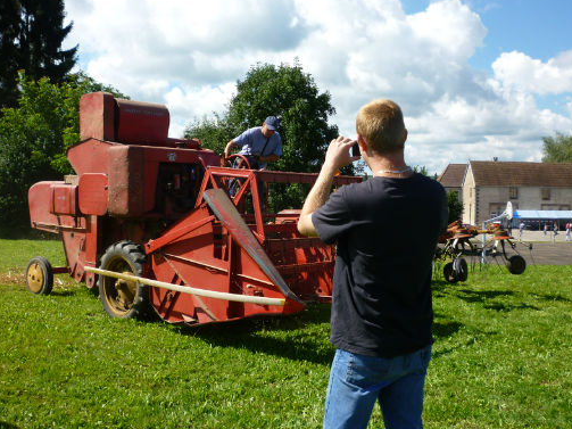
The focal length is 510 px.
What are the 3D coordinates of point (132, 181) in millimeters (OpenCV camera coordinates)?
(-2175, -473, 7354)

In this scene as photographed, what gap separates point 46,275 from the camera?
360 inches

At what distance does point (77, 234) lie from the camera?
29.5ft

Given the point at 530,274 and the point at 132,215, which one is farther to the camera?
the point at 530,274

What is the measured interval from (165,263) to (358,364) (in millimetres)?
4911

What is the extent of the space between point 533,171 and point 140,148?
67.9 metres

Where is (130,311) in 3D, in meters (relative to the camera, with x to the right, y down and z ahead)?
(-2.16, 1.34, 7.27)

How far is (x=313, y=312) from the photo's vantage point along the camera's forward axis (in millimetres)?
8269

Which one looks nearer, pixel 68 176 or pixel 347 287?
pixel 347 287

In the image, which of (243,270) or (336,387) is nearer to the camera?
(336,387)

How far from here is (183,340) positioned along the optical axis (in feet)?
21.1

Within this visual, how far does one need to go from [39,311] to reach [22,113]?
30.9 metres

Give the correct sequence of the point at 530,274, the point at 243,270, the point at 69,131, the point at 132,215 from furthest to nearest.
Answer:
the point at 69,131, the point at 530,274, the point at 132,215, the point at 243,270

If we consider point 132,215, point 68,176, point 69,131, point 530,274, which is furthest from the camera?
point 69,131

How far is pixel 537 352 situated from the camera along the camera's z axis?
6466 millimetres

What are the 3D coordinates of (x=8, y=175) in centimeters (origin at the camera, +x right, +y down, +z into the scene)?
(-1565, -221, 2947)

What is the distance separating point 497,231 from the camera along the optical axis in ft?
33.7

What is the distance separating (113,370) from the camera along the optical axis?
5424 millimetres

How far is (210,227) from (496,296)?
6941 millimetres

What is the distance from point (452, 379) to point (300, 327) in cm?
246

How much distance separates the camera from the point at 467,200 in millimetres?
69092

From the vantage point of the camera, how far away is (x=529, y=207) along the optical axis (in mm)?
63995

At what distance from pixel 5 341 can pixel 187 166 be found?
11.2ft
